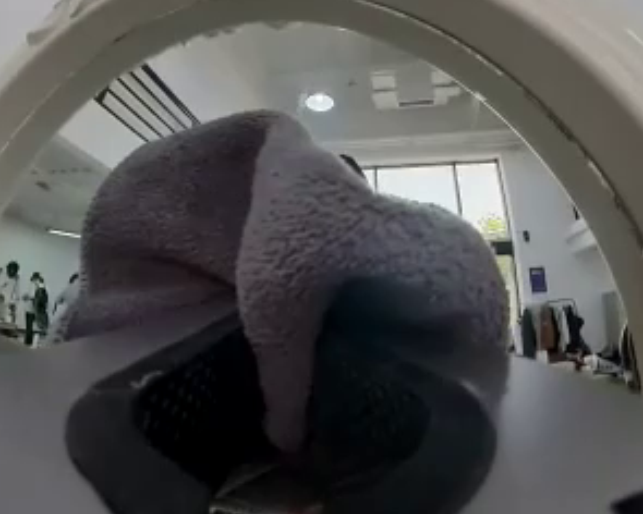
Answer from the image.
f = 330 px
**Question:** Compute the depth of point (546, 133) in camera coordinates.
1: 0.120 metres
2: 0.073 metres
**Answer:** 1

**Question:** Point (572, 164) is it farther from camera than point (280, 3)?
1: Yes
2: No
**Answer:** 2

**Question:** Estimate depth: point (142, 22).
1: 0.178 metres
2: 0.258 metres
3: 0.085 metres
4: 0.123 metres
**Answer:** 1

**Question:** Which has more distance from the camera: point (94, 9) or point (574, 5)?
1: point (94, 9)
2: point (574, 5)
**Answer:** 1

**Question:** what depth is point (532, 79) at
1: 0.510 metres
2: 0.234 metres
3: 0.107 metres
**Answer:** 3

